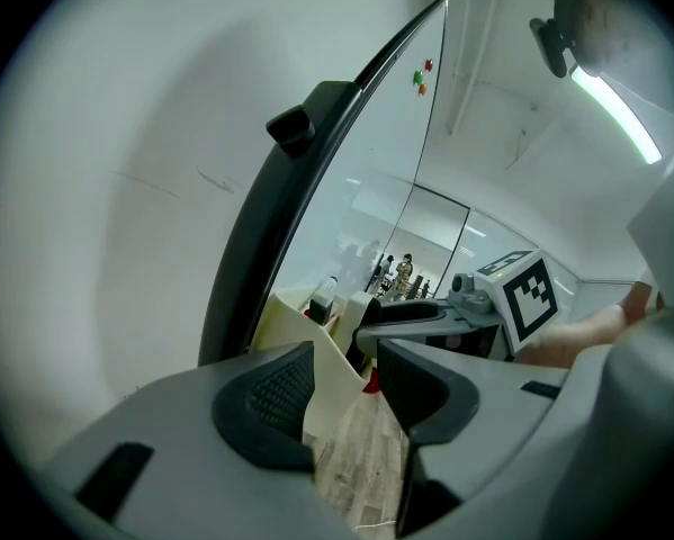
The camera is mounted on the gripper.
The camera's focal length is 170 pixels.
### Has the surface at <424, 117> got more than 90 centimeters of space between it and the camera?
No.

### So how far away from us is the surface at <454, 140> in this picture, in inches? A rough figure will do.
66 inches.

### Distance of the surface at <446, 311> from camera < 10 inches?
Yes.

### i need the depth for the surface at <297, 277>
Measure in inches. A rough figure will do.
7 inches.

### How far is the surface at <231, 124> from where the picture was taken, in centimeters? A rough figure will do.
28 centimeters.

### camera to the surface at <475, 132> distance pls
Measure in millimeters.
1441 millimeters.

